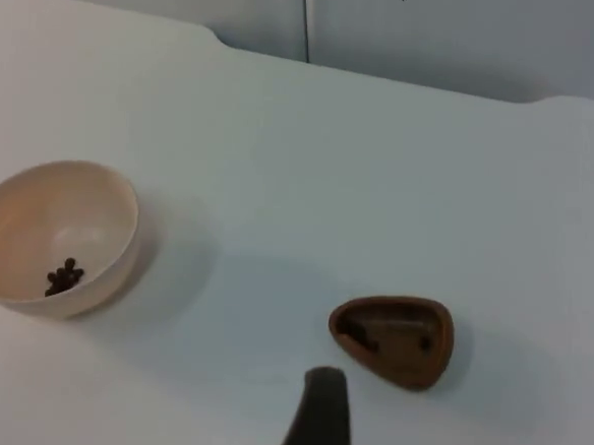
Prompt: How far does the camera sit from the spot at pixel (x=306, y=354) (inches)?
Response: 19.2 inches

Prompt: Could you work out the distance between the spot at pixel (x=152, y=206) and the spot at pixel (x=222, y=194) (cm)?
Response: 6.8 centimetres

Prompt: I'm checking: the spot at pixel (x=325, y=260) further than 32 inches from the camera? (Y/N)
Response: N

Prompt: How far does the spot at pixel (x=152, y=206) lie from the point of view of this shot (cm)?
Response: 59.6 centimetres

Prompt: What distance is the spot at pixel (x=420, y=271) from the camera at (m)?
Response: 0.532 metres

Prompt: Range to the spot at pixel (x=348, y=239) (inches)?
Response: 22.0 inches

